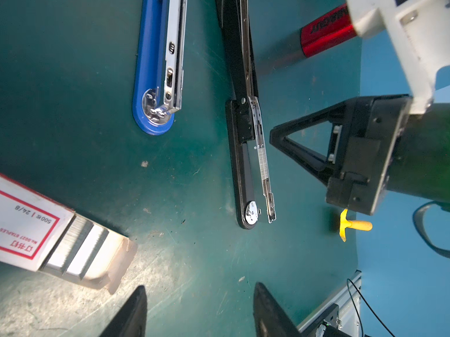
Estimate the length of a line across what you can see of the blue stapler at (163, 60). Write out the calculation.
Real size ≈ 3.8 cm
Opposite edges: (137, 59), (182, 62)
Size in the image = √((182 - 137)² + (62 - 59)²) = 45 px
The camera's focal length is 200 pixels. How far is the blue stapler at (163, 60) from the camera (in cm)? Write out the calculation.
Depth = focal length × real size / size in the image = 200 × 3.8 / 45 = 16.9 cm
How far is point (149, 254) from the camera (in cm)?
17.7
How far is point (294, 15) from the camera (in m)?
0.321
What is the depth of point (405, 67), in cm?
11.2
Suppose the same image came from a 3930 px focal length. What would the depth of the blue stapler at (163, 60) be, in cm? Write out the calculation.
Depth = focal length × real size / size in the image = 3930 × 3.8 / 45 = 331.9 cm
